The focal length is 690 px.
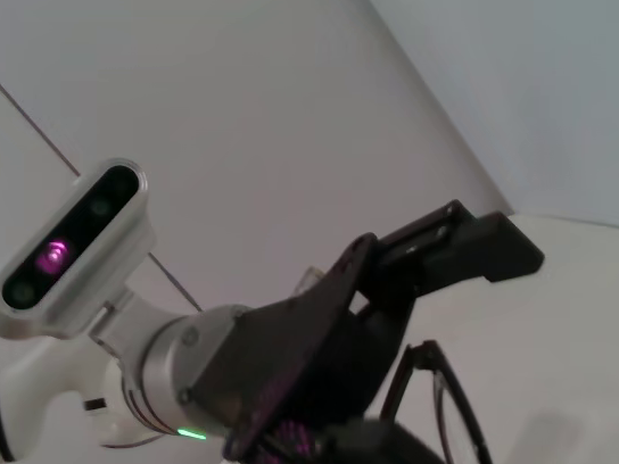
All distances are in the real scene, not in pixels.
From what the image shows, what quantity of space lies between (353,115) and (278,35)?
0.116 metres

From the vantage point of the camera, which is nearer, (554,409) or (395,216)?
(554,409)

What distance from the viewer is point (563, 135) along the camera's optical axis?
662mm

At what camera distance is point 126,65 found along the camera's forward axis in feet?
2.300

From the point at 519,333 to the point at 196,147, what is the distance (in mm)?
375

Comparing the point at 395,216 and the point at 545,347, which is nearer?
the point at 545,347

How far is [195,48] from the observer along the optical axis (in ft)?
2.337

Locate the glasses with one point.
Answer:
[460, 432]

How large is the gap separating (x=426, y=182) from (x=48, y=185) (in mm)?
408

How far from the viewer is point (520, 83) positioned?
654 millimetres

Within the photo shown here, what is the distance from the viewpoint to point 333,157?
0.765 m

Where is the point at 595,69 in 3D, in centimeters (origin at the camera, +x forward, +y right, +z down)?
(55.0, 22.7, -12.9)

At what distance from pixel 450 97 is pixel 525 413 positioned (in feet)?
1.242

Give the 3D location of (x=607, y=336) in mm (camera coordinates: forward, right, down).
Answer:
(554, 240, 84)

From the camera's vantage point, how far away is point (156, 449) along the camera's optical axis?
787 millimetres

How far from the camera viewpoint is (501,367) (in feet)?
1.972

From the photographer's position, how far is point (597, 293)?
60.5 centimetres
